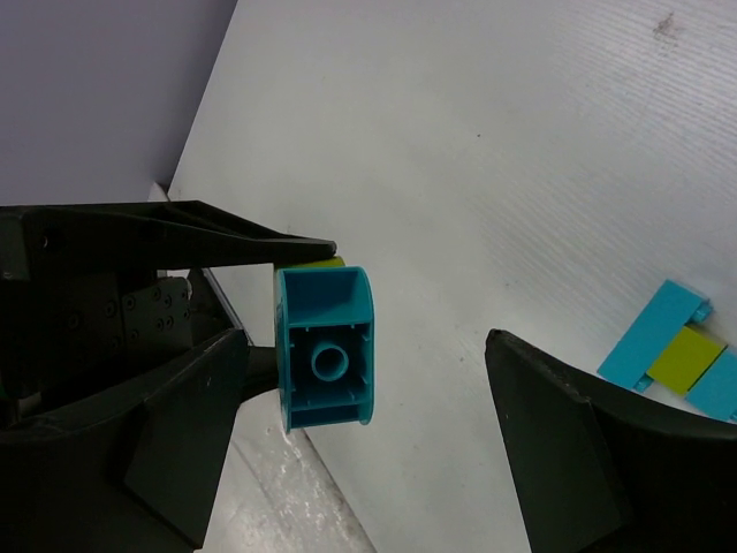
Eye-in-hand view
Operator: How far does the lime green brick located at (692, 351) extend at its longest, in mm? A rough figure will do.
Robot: 33mm
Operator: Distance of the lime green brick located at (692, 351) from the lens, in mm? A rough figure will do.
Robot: 225mm
